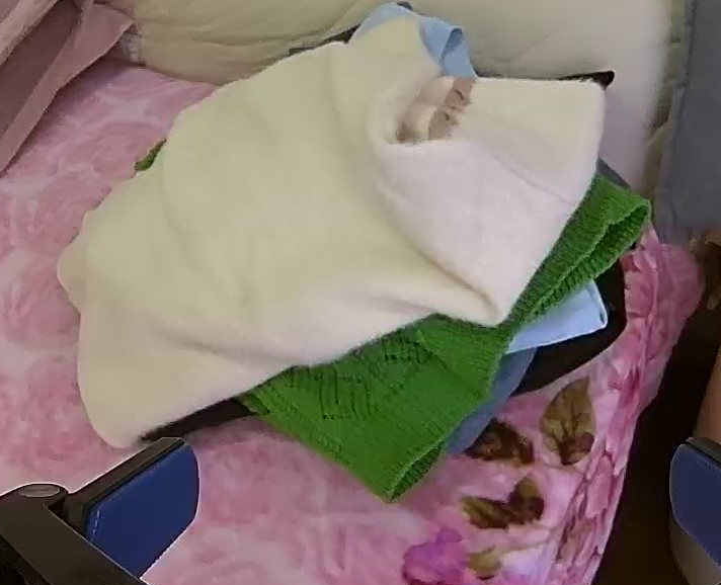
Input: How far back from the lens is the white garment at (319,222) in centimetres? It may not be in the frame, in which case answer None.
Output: 49.0 cm
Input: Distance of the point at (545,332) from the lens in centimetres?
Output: 50.0 cm
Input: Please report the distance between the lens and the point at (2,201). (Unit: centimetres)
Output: 86.0 cm
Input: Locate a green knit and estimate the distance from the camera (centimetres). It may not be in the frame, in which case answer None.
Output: (420,384), 51.3 cm
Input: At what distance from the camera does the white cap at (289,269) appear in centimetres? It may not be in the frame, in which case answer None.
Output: None
